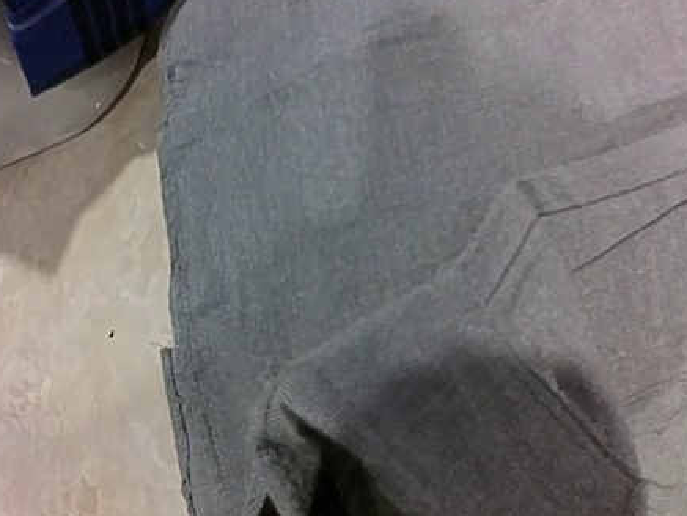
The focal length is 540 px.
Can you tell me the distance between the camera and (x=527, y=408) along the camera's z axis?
0.525 feet

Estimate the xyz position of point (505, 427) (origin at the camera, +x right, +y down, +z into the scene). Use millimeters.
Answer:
(52, 54, 160)

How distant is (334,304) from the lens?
200mm

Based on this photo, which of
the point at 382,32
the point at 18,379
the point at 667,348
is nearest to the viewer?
the point at 667,348

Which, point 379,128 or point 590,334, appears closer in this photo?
point 590,334

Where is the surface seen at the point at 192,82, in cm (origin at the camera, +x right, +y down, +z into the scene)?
(-7.1, -8.3, 23.7)

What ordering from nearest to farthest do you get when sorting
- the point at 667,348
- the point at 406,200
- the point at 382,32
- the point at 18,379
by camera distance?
the point at 667,348 < the point at 406,200 < the point at 382,32 < the point at 18,379

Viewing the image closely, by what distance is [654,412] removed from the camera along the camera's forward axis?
14.9 cm

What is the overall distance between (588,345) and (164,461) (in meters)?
0.18

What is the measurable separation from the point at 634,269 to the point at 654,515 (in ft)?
0.27

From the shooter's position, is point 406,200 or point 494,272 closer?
point 494,272

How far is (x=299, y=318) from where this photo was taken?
0.20 m

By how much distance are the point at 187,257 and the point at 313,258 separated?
0.06m

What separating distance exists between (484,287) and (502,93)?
0.250ft

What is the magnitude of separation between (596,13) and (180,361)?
229mm

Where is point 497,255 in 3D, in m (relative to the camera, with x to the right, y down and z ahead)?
(0.053, 0.000, 0.179)

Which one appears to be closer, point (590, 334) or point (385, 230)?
point (590, 334)

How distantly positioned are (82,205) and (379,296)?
17.8 centimetres

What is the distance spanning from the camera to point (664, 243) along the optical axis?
15.8cm

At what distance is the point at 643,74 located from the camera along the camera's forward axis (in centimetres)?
17.4

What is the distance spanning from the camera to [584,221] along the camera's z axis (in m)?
0.17

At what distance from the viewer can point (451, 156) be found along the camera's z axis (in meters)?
0.20

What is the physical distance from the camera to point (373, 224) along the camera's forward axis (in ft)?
0.66
